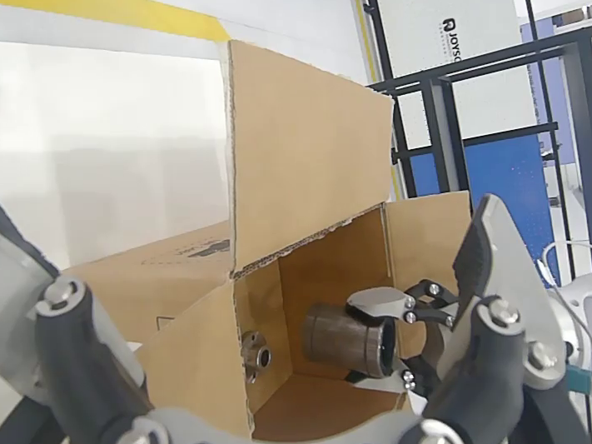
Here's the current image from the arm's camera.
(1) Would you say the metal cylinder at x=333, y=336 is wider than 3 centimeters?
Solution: Yes.
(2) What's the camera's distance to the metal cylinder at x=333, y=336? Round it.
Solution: About 34 centimeters.
